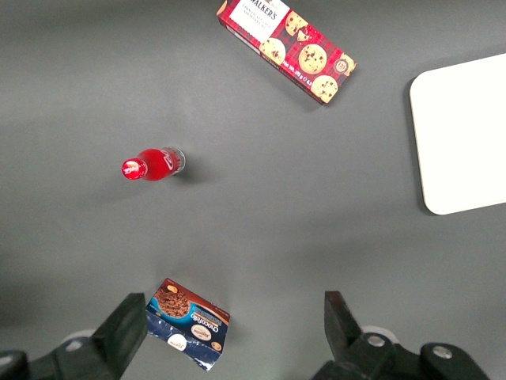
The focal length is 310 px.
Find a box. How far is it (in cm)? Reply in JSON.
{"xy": [271, 28], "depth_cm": 49.1}
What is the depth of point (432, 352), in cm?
9.5
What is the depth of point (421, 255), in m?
0.613
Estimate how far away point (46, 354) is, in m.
0.665
